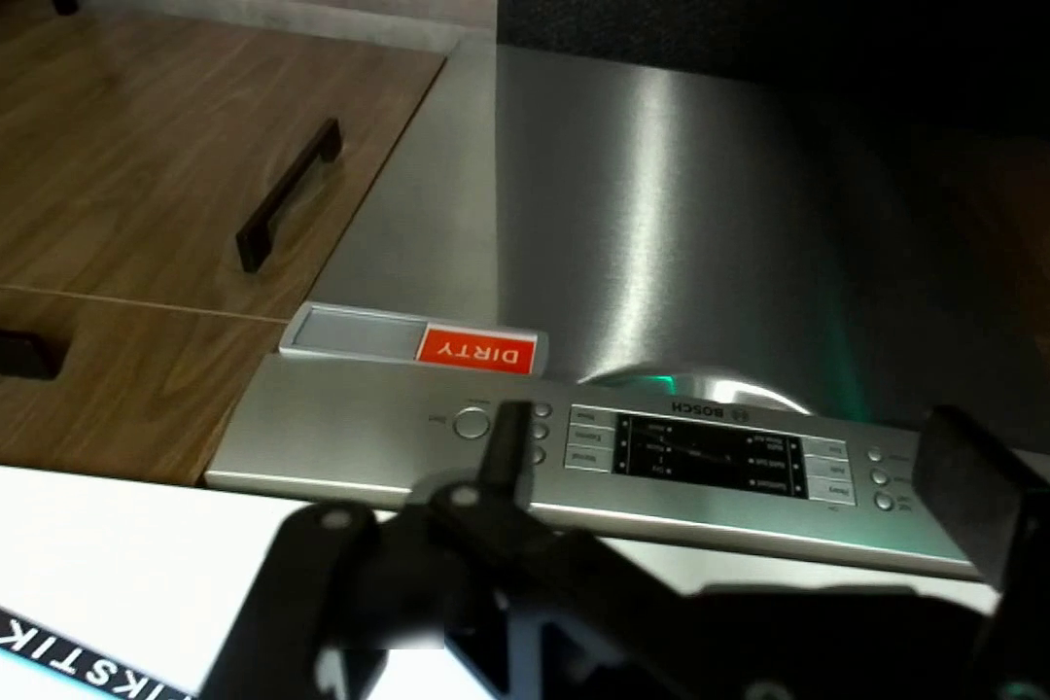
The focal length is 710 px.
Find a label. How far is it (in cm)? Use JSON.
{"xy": [470, 348], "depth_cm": 49.4}
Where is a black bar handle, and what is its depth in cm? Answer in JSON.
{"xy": [20, 356], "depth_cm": 45.4}
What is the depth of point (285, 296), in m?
0.550
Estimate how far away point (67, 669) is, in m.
0.327
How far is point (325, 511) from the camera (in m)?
0.106
